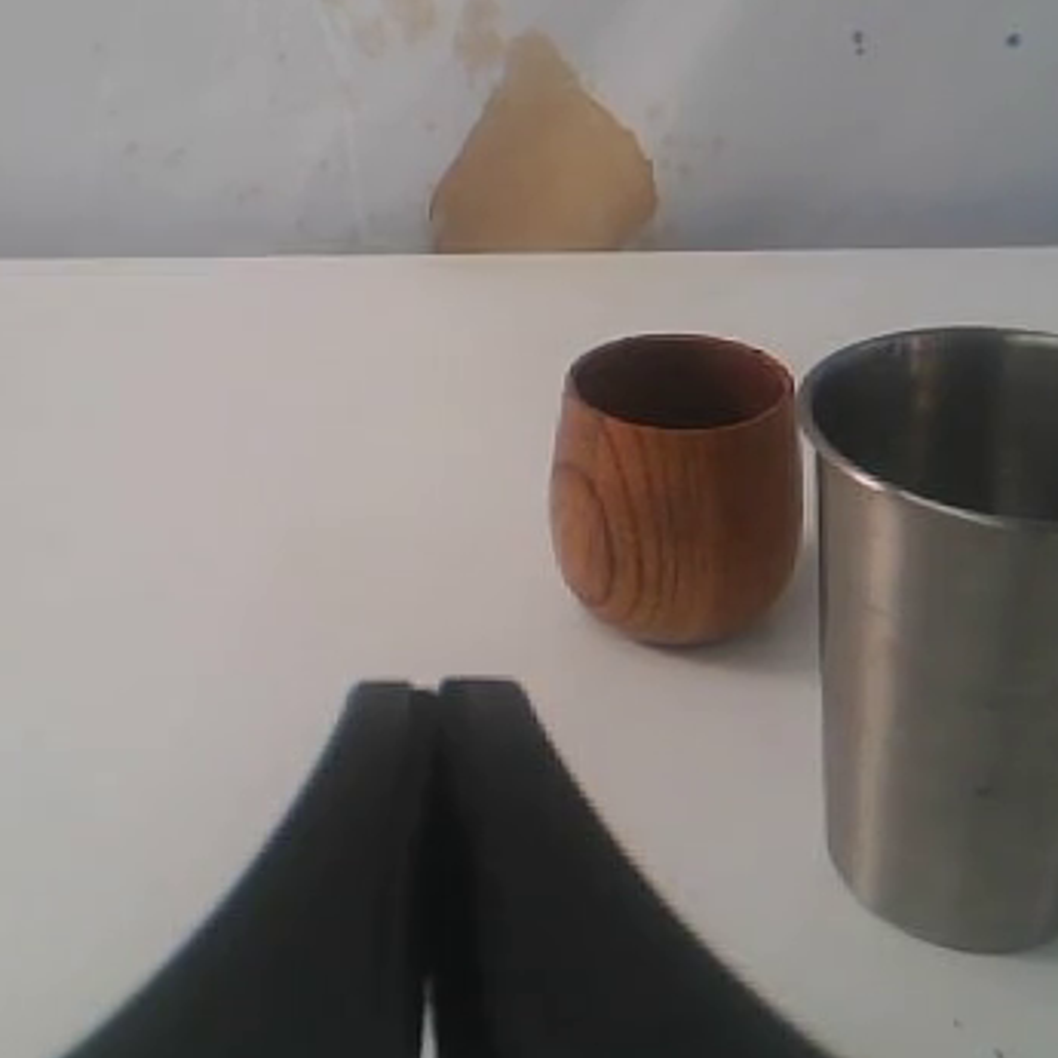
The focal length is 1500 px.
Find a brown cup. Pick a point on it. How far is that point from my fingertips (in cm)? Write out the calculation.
Where the fingertips would meet: pixel (430, 764), depth ≈ 12.0 cm
Brown cup: pixel (676, 473), depth ≈ 40.4 cm
Ahead = object depth − fingertip depth = 40.4 − 12.0 = 28.4 cm
Right of the fingertips ≈ 7.0 cm
Down from the fingertips ≈ -0.2 cm
Distance = √(ahead² + right² + down²) = √(28.4² + 7.0² + (-0.2)²) = 29.3 cm
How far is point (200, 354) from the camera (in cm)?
63.7
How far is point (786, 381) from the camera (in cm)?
42.4
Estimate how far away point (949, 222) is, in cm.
74.0
